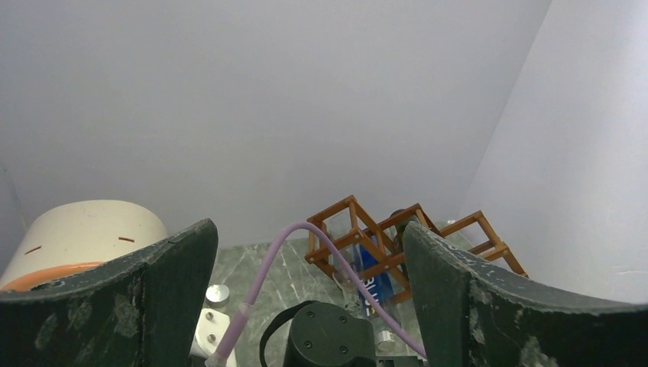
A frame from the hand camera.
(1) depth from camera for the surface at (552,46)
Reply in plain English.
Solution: The depth is 83.3 cm.
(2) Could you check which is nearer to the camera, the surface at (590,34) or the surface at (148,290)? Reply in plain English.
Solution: Closer: the surface at (148,290)
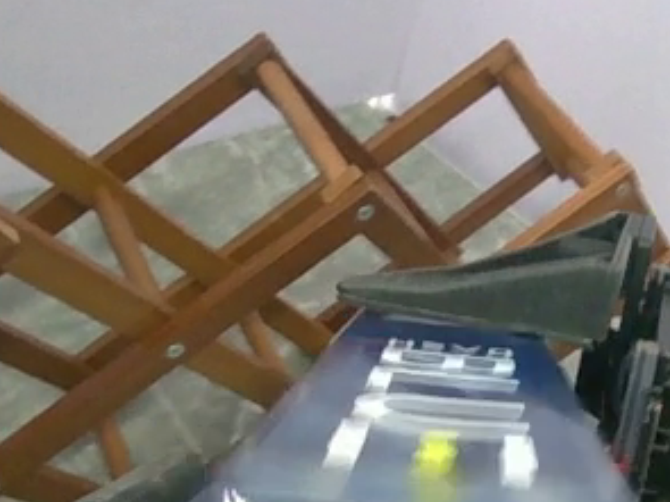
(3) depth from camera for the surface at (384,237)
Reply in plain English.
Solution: The depth is 46.4 cm.
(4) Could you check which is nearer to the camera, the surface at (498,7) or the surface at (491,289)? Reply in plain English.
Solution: Closer: the surface at (491,289)
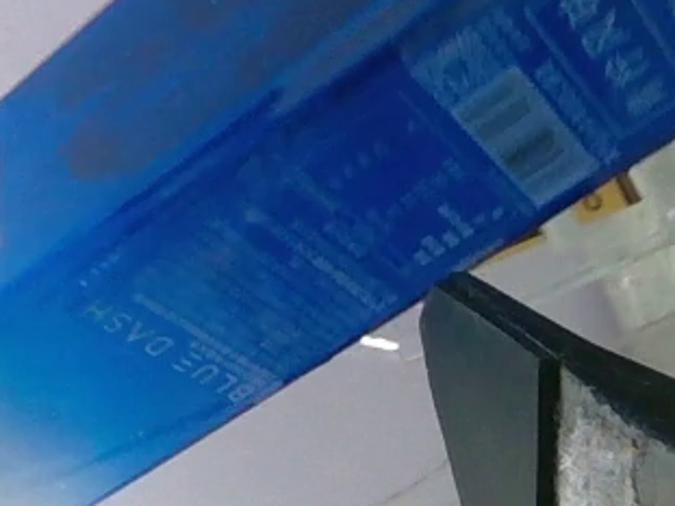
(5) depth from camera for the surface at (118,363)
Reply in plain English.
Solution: The depth is 16.3 cm.
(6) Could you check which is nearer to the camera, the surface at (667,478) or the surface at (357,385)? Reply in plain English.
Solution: Closer: the surface at (667,478)
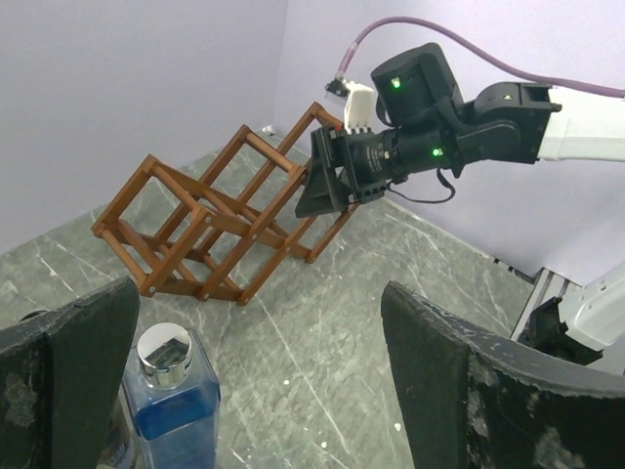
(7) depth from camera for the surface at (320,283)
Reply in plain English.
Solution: The depth is 73.2 cm.
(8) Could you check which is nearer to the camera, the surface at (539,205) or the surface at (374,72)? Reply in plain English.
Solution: Closer: the surface at (374,72)
